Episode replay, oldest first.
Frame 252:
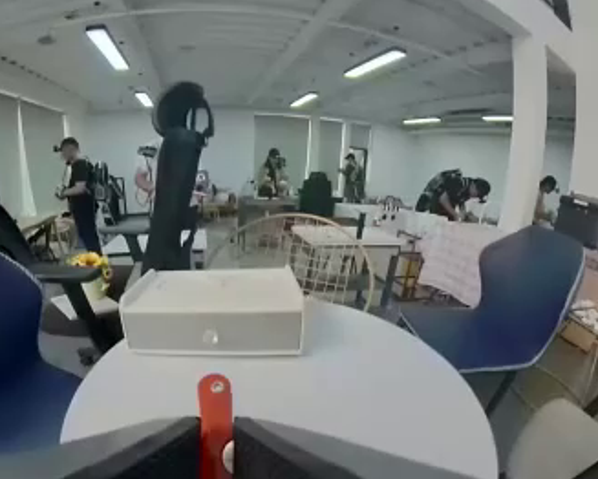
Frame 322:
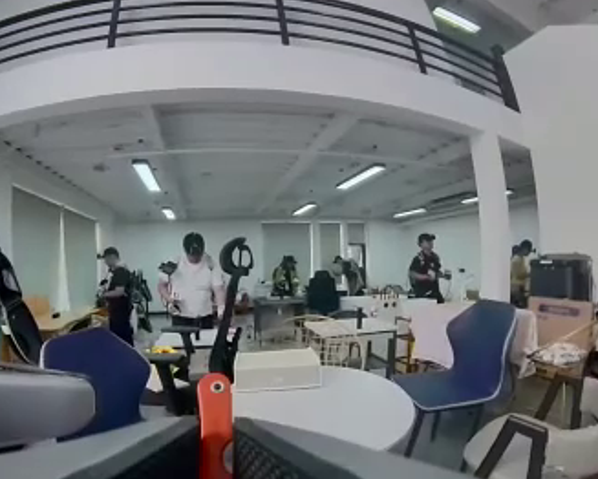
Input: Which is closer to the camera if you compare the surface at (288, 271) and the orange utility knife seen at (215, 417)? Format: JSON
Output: {"estimate": "orange utility knife seen at (215, 417)"}
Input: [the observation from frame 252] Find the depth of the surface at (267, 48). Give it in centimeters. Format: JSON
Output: {"estimate_cm": 358}
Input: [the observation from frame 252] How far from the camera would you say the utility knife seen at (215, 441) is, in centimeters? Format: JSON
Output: {"estimate_cm": 9}
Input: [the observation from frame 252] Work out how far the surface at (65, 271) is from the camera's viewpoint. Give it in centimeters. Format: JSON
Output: {"estimate_cm": 58}
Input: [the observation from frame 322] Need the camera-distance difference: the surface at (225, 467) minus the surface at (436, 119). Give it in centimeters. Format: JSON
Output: {"estimate_cm": -260}
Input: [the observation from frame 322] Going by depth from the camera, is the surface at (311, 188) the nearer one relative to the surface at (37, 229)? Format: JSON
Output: {"estimate": false}
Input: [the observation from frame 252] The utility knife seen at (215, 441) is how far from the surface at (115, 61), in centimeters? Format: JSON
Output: {"estimate_cm": 394}
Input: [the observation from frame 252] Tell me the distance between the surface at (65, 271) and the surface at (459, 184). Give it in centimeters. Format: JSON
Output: {"estimate_cm": 414}
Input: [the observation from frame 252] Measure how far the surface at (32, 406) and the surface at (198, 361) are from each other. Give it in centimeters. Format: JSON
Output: {"estimate_cm": 49}
